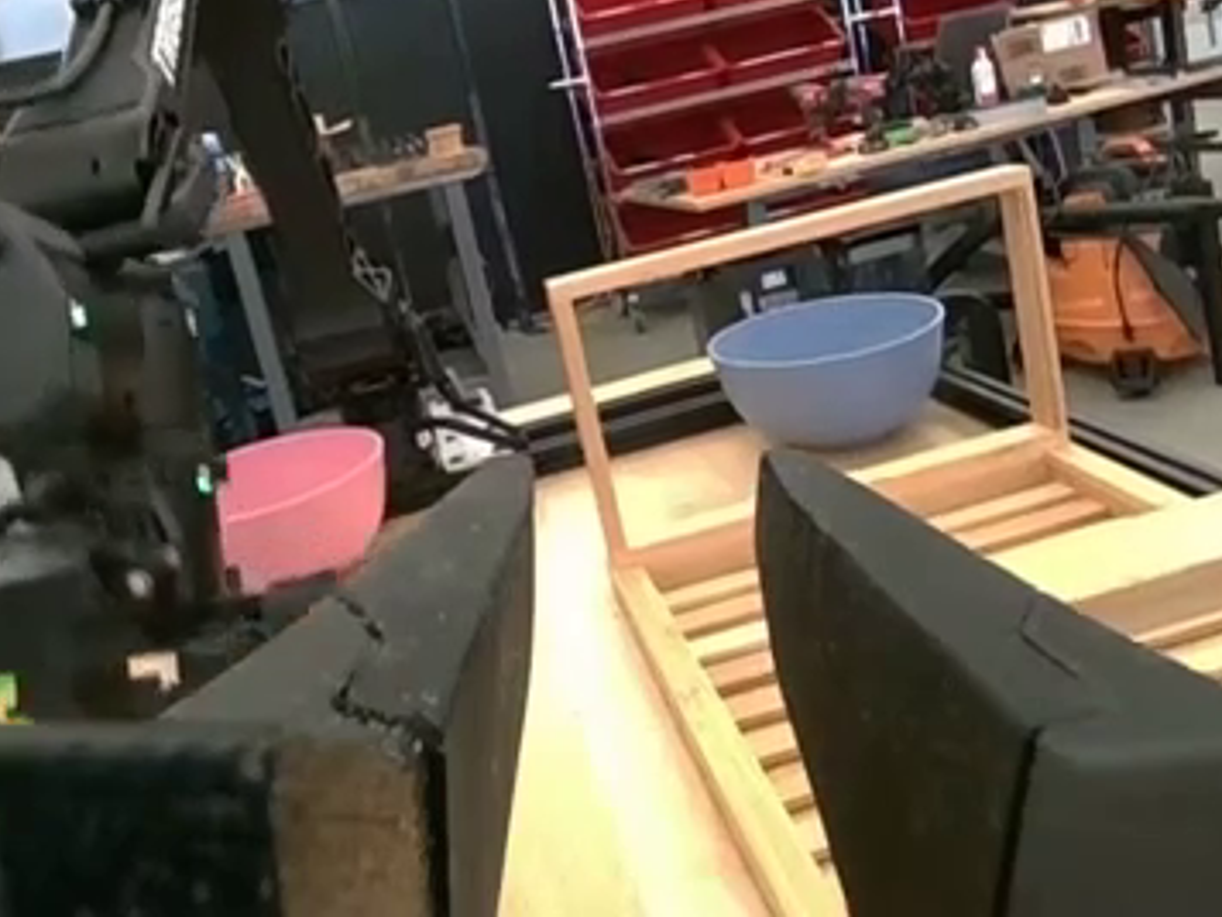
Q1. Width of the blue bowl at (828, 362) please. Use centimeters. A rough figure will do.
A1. About 13 centimeters, judging by the image.

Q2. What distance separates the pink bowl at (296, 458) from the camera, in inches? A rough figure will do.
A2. 29 inches.

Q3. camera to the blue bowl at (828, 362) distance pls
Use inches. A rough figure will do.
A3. It's roughly 26 inches from the lens.

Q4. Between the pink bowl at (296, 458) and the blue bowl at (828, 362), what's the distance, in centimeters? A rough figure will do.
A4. They're about 35 centimeters apart.

